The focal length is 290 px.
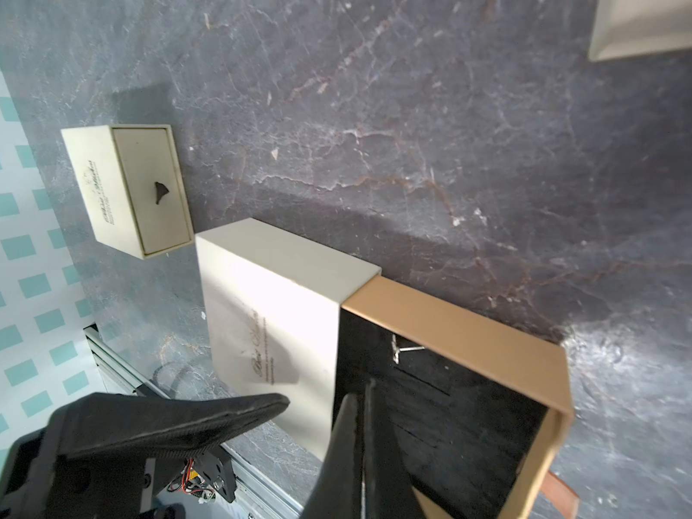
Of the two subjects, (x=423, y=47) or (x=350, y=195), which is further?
(x=350, y=195)

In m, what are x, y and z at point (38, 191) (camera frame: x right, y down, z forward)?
(-0.467, -0.096, 0.462)

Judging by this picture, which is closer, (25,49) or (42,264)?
(25,49)

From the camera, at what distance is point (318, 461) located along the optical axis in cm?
22.6

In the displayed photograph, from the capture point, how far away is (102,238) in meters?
0.230

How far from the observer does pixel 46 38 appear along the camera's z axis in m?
0.266

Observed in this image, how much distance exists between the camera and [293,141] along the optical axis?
14.4 cm

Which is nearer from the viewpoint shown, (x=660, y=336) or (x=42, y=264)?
(x=660, y=336)

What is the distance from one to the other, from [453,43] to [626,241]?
80 millimetres

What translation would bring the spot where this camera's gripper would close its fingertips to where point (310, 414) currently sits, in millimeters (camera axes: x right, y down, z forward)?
(-22, 22, 48)

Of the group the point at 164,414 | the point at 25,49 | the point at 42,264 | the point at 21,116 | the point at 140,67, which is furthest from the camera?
the point at 42,264

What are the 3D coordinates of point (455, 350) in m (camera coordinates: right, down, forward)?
(0.036, 0.028, 0.094)

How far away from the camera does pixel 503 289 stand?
10.9 centimetres

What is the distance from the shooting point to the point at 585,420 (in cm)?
10.7

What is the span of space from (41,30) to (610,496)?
49.3 centimetres

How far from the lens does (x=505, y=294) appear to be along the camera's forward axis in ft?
0.359

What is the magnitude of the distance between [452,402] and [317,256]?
82 mm

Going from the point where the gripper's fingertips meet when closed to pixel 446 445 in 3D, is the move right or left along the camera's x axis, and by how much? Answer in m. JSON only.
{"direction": "right", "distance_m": 0.037}

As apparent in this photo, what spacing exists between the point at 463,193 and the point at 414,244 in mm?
29

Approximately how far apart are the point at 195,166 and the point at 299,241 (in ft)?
0.324

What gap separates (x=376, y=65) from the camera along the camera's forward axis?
0.110m

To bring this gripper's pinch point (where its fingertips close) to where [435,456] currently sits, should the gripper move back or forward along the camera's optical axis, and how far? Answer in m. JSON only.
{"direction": "forward", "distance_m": 0.029}

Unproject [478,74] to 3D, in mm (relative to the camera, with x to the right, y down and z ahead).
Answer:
(44, -57, 93)

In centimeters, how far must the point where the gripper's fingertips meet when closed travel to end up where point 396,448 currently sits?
2.4

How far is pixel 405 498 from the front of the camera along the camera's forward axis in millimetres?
61

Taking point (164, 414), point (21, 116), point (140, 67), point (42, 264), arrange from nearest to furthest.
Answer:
1. point (164, 414)
2. point (140, 67)
3. point (21, 116)
4. point (42, 264)

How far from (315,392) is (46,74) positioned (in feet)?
1.270
